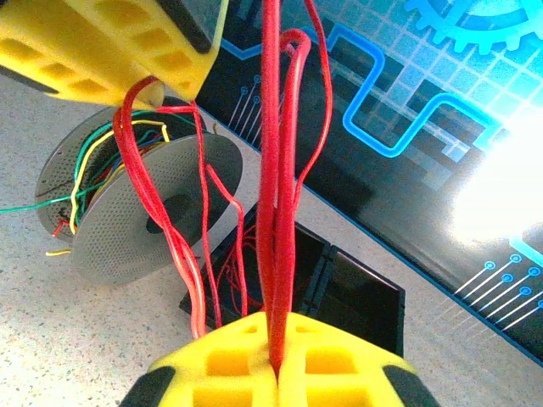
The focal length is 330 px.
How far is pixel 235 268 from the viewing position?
419 millimetres

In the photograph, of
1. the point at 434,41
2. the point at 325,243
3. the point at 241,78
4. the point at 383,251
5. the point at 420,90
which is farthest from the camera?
the point at 241,78

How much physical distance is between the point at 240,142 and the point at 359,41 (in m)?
0.310

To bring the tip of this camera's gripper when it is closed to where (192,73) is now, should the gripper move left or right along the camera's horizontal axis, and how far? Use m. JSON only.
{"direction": "left", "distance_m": 0.027}

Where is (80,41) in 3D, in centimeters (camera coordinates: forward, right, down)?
(8.5, -5.0, -4.3)

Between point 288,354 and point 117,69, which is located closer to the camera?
point 288,354

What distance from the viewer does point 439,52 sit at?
0.543 metres

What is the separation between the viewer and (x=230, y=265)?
0.402 meters

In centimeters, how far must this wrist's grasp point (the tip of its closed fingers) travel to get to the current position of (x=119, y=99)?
9.5

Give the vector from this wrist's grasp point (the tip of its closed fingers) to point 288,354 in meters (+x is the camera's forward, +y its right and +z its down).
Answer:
(-0.026, 0.002, -0.005)

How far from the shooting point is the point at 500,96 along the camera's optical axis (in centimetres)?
52.5

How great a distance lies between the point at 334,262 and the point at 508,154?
35.6cm

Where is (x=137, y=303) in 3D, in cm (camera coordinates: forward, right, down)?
(36.6, -14.9, 10.8)

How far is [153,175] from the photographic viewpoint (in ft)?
0.921

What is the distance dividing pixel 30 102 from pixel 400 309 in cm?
64.6

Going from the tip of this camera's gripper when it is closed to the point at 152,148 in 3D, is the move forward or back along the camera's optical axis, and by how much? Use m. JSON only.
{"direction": "forward", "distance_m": 0.171}

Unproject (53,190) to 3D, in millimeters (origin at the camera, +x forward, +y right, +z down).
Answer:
(292, -195, -15)

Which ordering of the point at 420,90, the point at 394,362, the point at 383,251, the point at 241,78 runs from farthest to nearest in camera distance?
the point at 241,78, the point at 383,251, the point at 420,90, the point at 394,362

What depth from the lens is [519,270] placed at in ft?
1.966

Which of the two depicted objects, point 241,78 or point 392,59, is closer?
point 392,59

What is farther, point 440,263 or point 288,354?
point 440,263

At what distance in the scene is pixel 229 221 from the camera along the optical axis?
53.2cm

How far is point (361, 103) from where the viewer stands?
631 millimetres

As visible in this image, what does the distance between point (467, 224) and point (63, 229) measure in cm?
64.0

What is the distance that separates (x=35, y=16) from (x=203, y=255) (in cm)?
39.7

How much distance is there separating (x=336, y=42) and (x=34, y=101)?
532mm

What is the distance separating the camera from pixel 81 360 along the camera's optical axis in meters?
0.303
